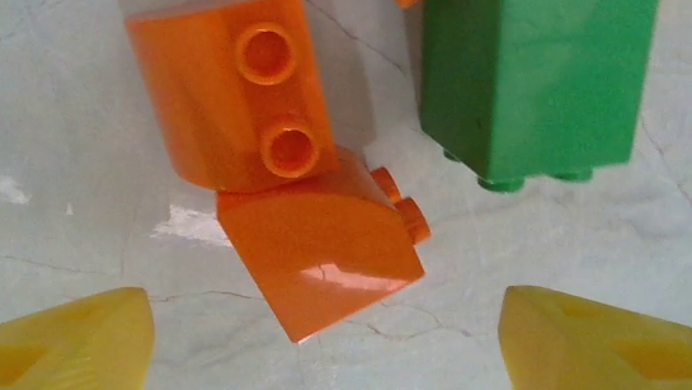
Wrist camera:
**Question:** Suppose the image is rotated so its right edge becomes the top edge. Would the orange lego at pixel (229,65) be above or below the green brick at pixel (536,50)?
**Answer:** below

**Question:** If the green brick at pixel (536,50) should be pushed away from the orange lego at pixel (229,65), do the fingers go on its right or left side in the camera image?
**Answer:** left

